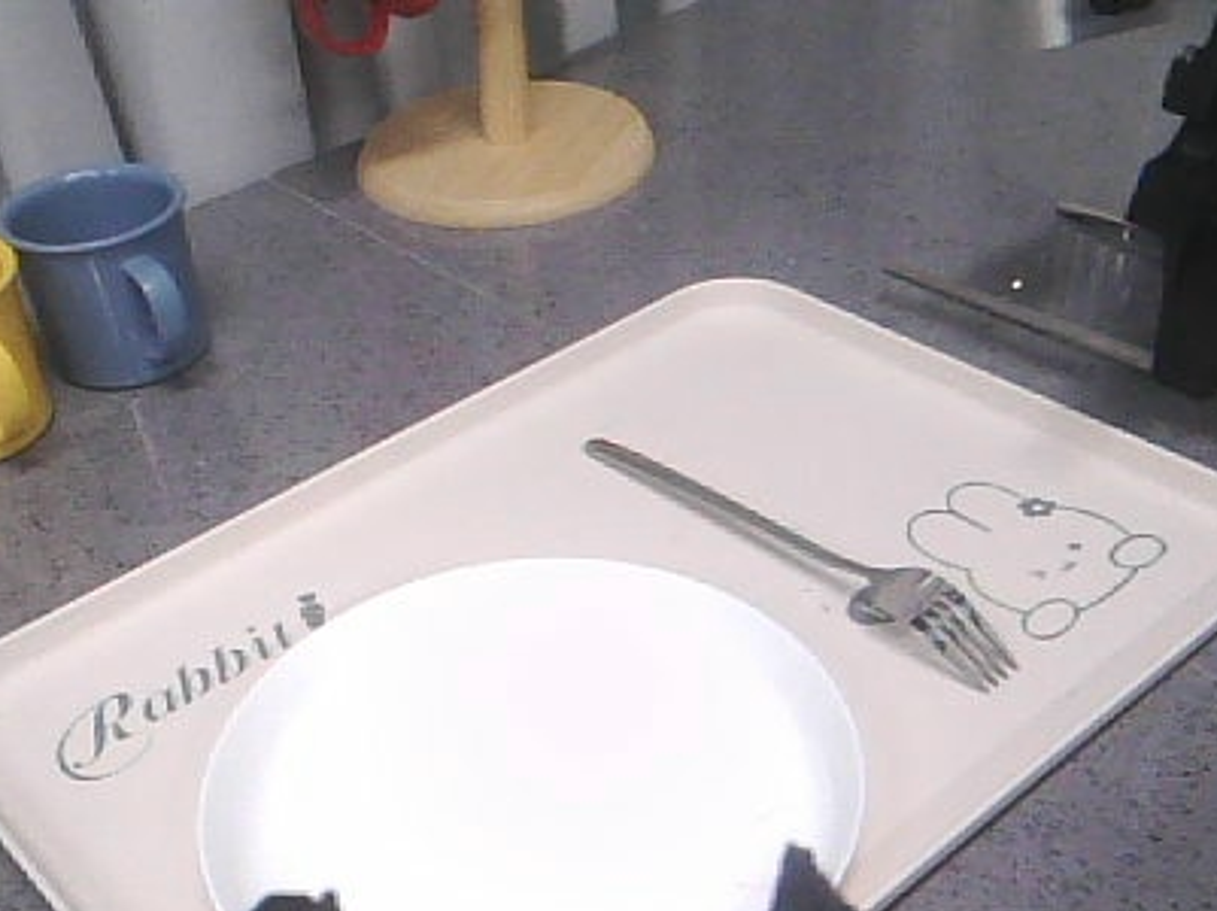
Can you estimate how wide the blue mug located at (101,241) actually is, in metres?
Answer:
I'd put it at 0.065 metres.
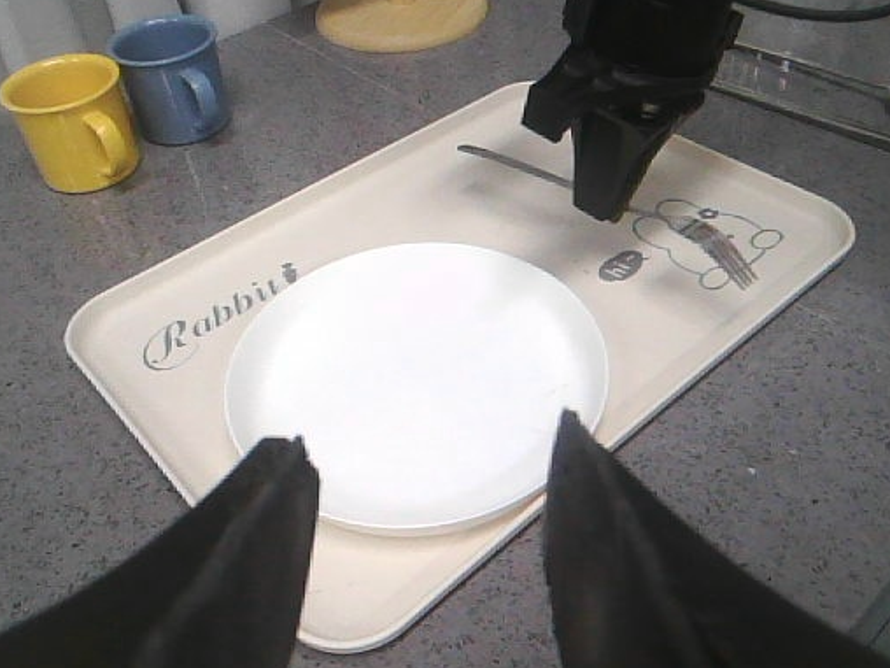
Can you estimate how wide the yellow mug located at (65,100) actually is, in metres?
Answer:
I'd put it at 0.066 metres.
